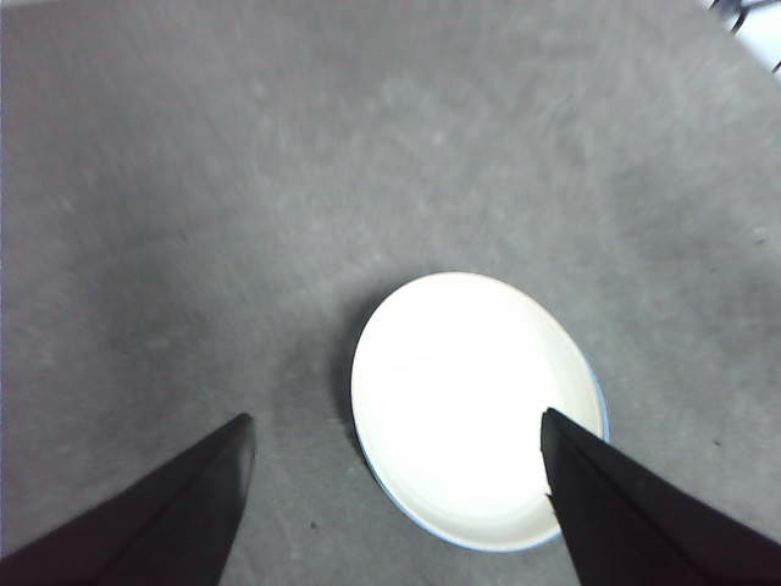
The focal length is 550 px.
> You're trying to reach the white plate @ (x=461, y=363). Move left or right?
Right
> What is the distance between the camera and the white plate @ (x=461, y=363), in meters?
Approx. 0.443m
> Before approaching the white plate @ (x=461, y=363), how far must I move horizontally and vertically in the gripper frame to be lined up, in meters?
0.049m right, 0.136m down
